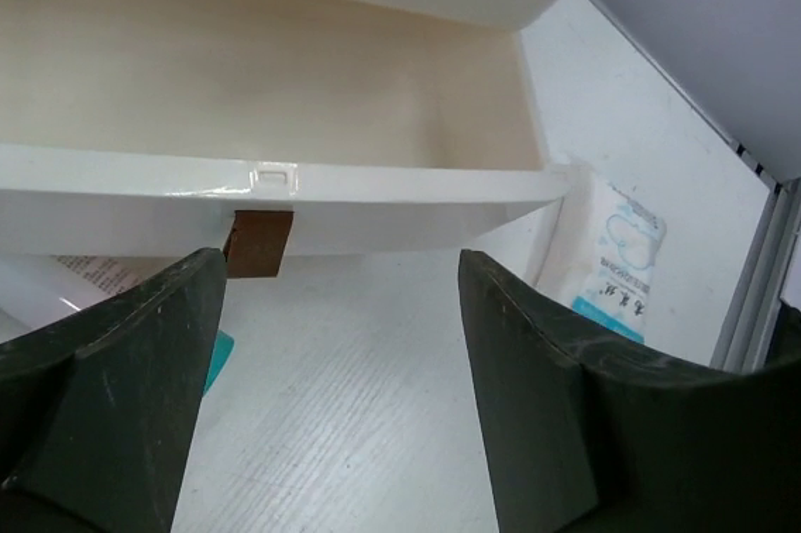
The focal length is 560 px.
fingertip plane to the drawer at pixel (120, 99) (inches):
3.9
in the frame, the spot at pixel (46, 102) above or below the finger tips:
above
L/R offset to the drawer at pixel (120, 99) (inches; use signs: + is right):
-3.8
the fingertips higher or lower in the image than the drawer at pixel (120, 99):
lower
